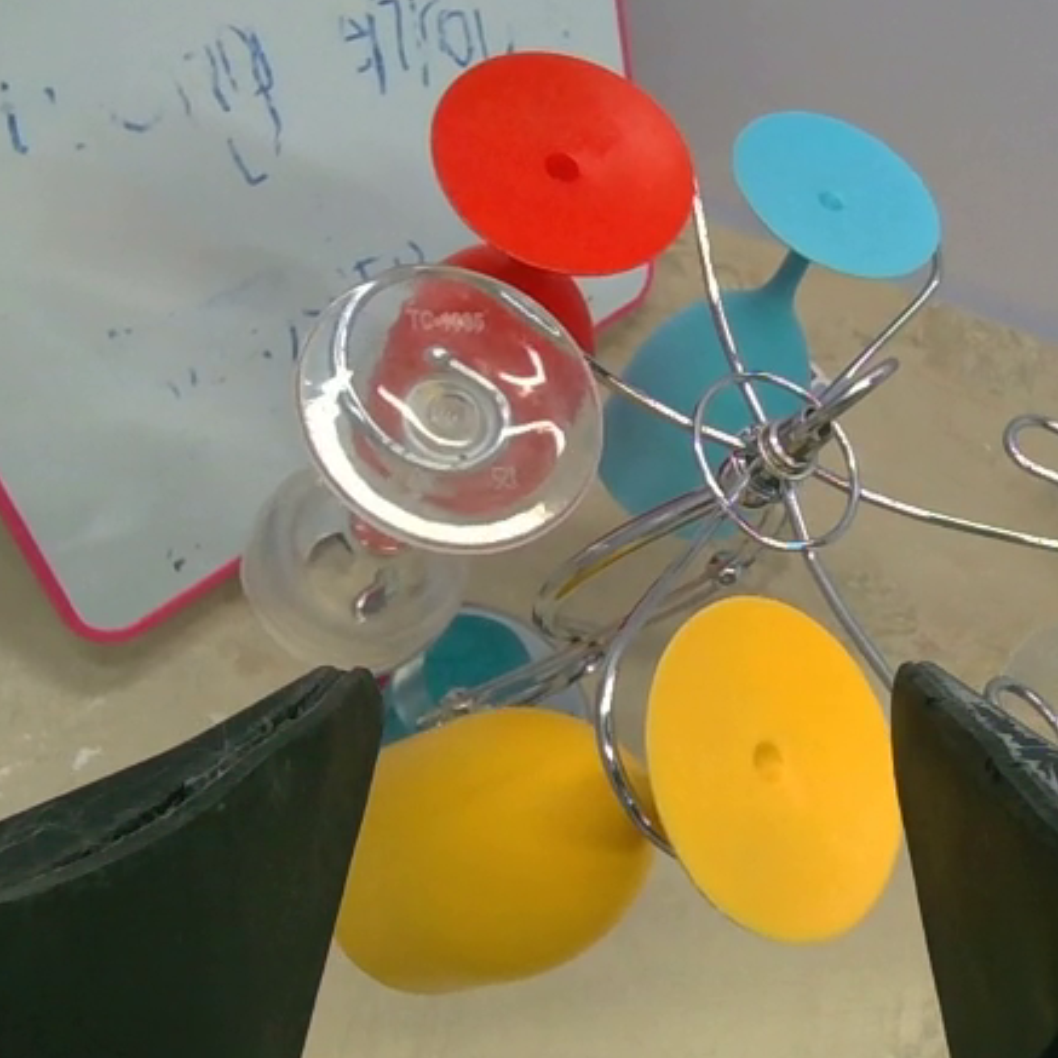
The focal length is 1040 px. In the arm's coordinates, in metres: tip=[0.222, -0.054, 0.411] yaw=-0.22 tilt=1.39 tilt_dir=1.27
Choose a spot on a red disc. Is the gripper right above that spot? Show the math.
Red disc: pixel (560, 151)
Where the gripper would land: (254, 988)
Offset right in the image ≈ 0.001 m
Offset up in the image ≈ 0.180 m
Image right, in the arm's axes = (cos(yaw), sin(yaw)) = (cos(-0.22), sin(-0.22)) = (0.976, -0.218)
Image up, in the arm's axes = (-sin(yaw), cos(yaw)) = (0.218, 0.976)
Move = offset right × image right + offset up × image up = 0.001 × (0.976, -0.218) + 0.180 × (0.218, 0.976) = (0.040, 0.175) m
New position = tip + move = (0.222, -0.054) + (0.040, 0.175) = (0.262, 0.121) m
Length of the move = √(0.040² + 0.175²) = 0.180 m
Lined up (within 0.02 m)? 0.180 ≥ 0.02, so no
